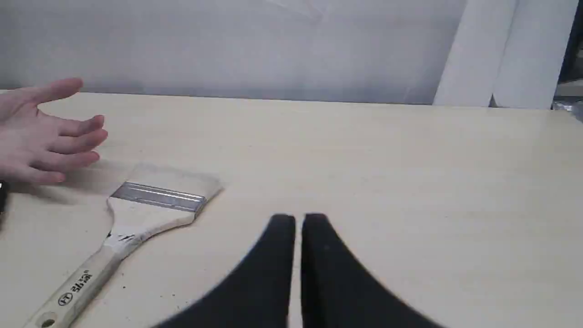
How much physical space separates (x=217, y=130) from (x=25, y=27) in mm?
340

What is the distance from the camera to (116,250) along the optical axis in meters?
0.360

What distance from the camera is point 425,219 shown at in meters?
0.430

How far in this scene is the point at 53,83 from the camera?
0.450m

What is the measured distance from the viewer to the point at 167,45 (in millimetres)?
647

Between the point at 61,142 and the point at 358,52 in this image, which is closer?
the point at 61,142

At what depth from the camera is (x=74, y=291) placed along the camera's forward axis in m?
0.316

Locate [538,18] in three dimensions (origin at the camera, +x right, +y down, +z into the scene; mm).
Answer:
(381, -210, 634)

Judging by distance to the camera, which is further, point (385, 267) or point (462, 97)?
point (462, 97)

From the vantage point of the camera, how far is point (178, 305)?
320 millimetres

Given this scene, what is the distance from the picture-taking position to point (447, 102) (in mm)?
714

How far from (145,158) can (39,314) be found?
236 millimetres

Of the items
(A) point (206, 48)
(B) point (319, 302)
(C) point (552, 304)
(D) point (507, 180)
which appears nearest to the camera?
(B) point (319, 302)

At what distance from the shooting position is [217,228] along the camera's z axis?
0.401 m

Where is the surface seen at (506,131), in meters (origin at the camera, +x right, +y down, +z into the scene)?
(0.330, -0.034, 0.631)

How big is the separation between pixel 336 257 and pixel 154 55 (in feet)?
2.089

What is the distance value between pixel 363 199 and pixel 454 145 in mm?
208

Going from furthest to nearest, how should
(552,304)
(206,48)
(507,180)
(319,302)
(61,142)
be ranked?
1. (206,48)
2. (507,180)
3. (61,142)
4. (552,304)
5. (319,302)

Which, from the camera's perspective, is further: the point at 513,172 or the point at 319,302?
the point at 513,172

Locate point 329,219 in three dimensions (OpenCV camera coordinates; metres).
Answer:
(0.039, 0.068, 0.421)

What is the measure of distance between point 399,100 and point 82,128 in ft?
1.669

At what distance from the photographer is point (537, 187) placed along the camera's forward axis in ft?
1.636

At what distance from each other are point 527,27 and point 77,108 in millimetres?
703
